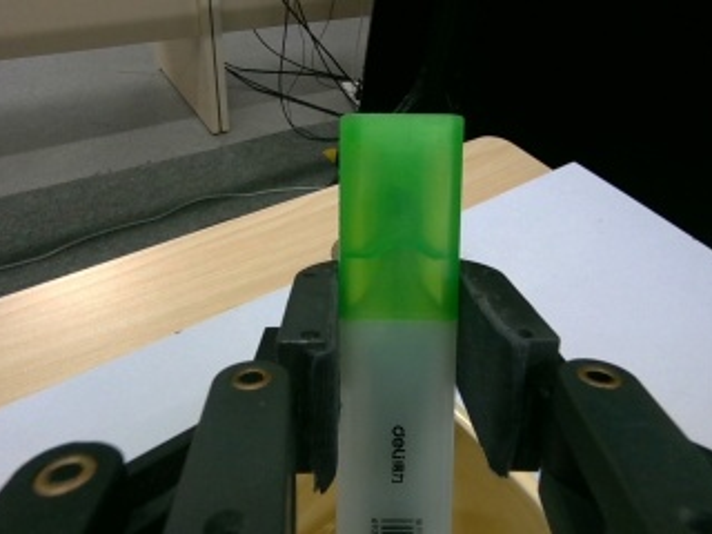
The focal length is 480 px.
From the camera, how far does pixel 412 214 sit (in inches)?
3.07

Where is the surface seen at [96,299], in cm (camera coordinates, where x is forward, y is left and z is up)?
(32.0, 17.3, -2.2)

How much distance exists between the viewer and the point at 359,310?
8.2 cm

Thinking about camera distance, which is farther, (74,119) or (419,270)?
(74,119)

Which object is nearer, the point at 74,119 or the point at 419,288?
the point at 419,288

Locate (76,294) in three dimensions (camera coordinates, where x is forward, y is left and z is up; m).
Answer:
(0.321, 0.188, -0.019)

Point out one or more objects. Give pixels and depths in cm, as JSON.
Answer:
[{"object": "highlighter", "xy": [397, 334], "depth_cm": 8.3}]

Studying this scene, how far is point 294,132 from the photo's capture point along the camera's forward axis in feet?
5.552

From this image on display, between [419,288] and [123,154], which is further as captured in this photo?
[123,154]

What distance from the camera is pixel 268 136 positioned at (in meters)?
1.655

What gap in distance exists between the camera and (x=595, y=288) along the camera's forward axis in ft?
1.165

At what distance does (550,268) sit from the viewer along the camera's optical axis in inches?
14.32

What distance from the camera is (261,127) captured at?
168.8 cm

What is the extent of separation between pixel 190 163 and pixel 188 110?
1.094 ft

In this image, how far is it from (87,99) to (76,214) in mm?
637

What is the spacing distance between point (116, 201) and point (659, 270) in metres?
1.339

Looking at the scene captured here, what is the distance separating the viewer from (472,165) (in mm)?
484

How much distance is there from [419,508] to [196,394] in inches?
8.02
